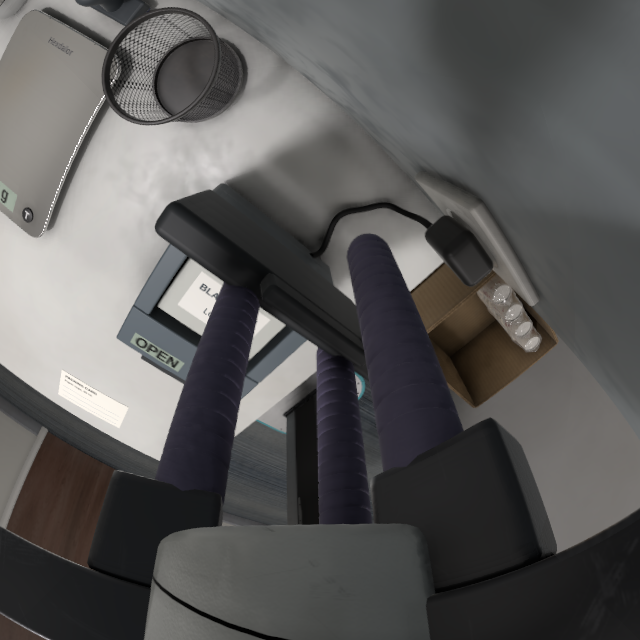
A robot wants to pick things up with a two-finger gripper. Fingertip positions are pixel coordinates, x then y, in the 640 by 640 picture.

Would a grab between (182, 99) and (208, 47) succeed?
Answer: No

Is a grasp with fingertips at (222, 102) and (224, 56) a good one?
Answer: No

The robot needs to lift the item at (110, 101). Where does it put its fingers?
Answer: [[190, 40], [209, 8]]

